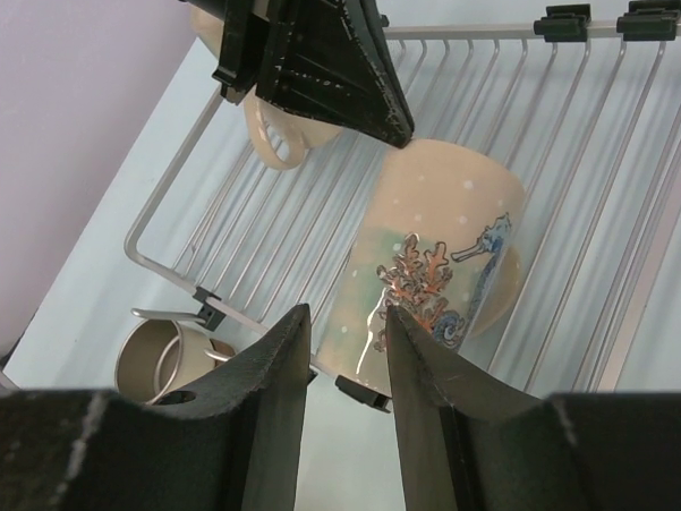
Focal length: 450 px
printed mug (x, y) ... (436, 252)
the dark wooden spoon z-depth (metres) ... no dark wooden spoon visible
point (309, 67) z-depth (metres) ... 0.23
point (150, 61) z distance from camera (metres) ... 0.77
